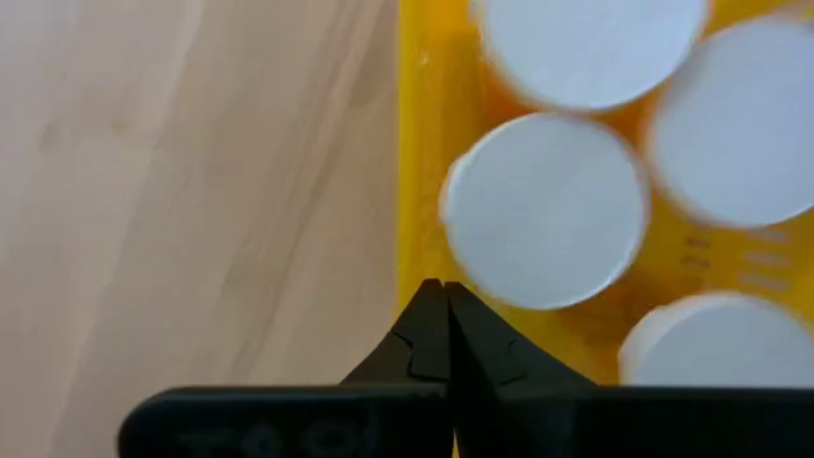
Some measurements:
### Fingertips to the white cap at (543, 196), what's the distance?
1.5 inches.

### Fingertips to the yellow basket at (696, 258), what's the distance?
4.2 inches.

